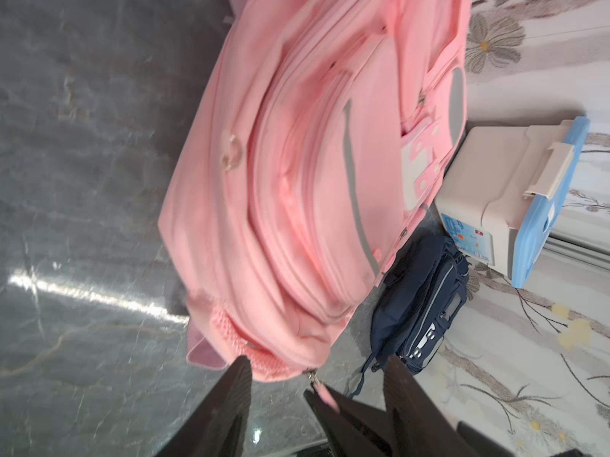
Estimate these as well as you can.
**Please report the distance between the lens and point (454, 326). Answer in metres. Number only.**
0.808

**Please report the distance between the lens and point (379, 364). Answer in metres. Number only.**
0.580

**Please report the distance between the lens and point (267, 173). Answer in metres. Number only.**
0.151

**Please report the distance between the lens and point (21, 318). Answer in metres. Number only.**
0.181

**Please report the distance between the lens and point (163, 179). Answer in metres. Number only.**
0.206

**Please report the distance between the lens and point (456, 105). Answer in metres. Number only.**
0.342

